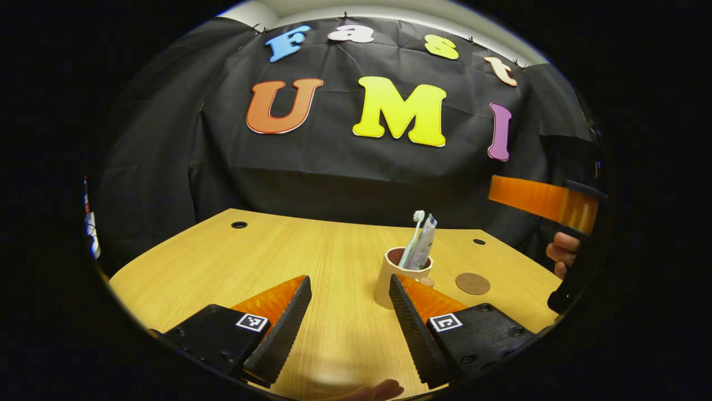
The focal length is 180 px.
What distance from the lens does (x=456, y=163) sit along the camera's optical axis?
55.1 centimetres

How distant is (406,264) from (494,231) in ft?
2.259

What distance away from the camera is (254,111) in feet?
1.656

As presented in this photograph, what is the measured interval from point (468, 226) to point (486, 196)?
0.542 ft

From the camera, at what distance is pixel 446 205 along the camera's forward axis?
600 millimetres

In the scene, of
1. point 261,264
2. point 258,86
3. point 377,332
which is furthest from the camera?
point 258,86

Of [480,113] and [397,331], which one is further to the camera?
[480,113]

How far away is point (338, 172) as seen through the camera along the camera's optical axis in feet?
1.844

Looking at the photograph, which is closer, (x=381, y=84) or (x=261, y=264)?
(x=261, y=264)

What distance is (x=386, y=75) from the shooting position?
19.51 inches

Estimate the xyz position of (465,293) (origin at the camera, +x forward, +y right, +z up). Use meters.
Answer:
(0.245, 0.211, -0.191)

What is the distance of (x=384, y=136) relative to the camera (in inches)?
21.53

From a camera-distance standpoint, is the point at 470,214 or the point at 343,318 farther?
the point at 470,214

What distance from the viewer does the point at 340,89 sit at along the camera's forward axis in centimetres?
52.0

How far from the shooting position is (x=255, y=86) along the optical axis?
483mm

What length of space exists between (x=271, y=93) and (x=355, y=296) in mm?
765

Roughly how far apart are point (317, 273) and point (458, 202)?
1.878ft

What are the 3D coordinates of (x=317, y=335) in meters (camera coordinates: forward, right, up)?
(0.163, -0.046, -0.187)

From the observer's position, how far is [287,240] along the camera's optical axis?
414mm

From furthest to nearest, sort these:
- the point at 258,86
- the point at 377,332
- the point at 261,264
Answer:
the point at 258,86 > the point at 261,264 > the point at 377,332

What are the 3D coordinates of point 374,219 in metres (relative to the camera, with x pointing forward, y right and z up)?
(0.616, 0.072, -0.059)

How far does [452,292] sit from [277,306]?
30.8cm

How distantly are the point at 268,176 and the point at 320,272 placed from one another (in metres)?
0.420
